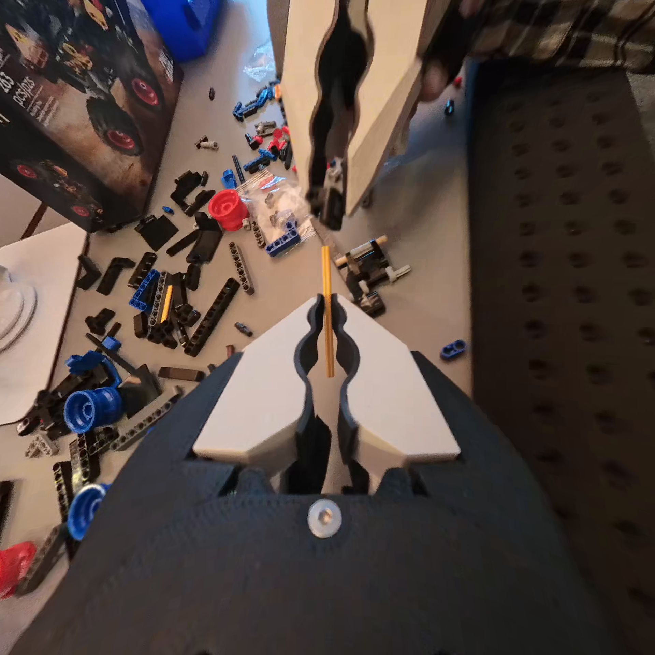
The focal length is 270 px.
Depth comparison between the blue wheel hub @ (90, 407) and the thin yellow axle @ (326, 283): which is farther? It's the blue wheel hub.
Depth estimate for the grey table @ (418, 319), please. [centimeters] It's about 18.4 centimeters away.
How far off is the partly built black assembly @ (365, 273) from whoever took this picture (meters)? Approximately 0.197 meters.
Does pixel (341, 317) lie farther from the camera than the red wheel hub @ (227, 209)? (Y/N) N
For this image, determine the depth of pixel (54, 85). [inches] It's roughly 8.8 inches from the lens.
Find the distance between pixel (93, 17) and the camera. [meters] Somewhere near 0.262 meters.
